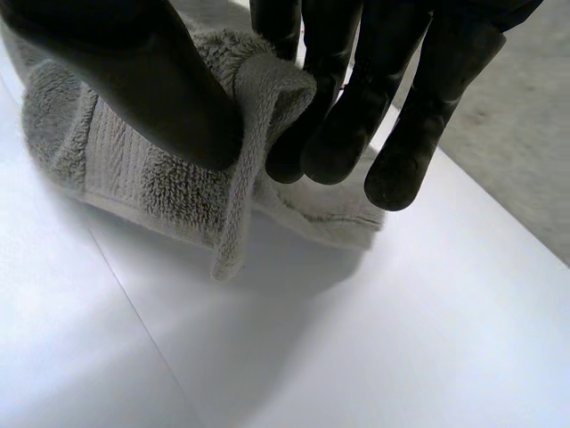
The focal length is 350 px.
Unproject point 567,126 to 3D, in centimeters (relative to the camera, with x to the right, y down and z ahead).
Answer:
(38.5, -11.4, 46.7)

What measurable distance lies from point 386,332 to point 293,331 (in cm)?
7.7

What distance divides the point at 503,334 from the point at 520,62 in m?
0.386

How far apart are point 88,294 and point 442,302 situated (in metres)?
0.271

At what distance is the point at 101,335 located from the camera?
165mm

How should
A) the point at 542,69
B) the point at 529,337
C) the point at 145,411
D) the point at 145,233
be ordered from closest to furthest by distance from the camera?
the point at 145,411 → the point at 145,233 → the point at 529,337 → the point at 542,69

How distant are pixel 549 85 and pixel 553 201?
16.2 cm

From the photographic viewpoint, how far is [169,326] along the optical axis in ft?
0.595

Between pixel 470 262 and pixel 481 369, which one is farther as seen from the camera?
pixel 470 262

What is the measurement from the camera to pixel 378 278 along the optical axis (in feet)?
0.931

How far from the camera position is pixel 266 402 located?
0.594ft

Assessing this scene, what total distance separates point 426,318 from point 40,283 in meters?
0.262

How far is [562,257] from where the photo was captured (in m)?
0.504

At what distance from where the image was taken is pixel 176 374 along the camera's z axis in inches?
6.67

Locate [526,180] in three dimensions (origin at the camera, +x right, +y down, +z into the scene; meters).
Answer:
(0.361, -0.045, 0.513)

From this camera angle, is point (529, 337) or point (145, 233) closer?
point (145, 233)

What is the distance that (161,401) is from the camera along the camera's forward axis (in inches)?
6.27

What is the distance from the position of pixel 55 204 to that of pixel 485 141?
56.6 centimetres

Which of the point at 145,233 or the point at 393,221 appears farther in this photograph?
the point at 393,221

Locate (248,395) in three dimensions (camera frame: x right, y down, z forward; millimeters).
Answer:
(-17, 94, 179)

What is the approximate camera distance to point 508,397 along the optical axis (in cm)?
26.1

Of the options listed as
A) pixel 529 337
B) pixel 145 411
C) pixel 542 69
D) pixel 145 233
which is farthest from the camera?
pixel 542 69

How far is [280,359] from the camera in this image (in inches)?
7.84
